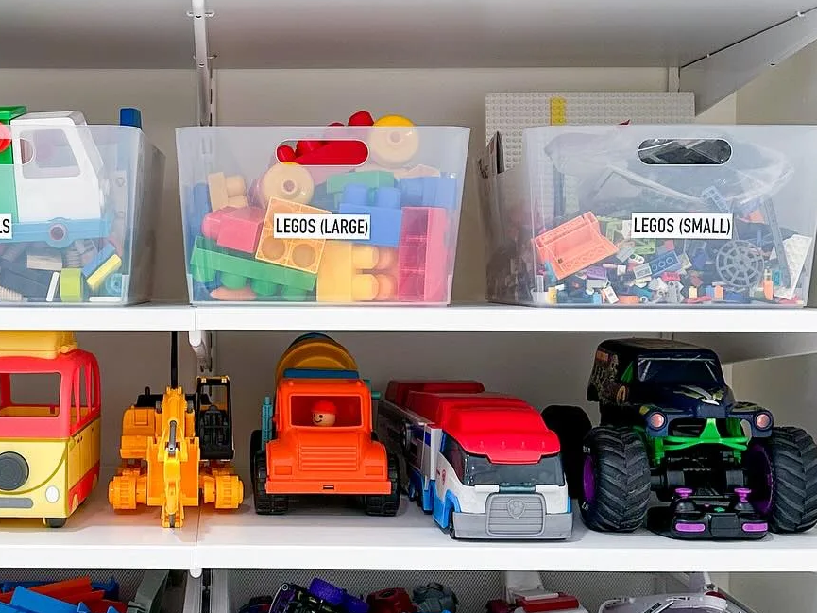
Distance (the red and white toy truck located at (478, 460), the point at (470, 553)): 0.3 feet
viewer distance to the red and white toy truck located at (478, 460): 5.4 feet
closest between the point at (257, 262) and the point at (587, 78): the point at (257, 262)
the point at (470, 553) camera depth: 5.3 feet
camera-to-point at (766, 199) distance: 5.4 feet
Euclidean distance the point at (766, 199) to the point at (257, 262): 1.7 feet
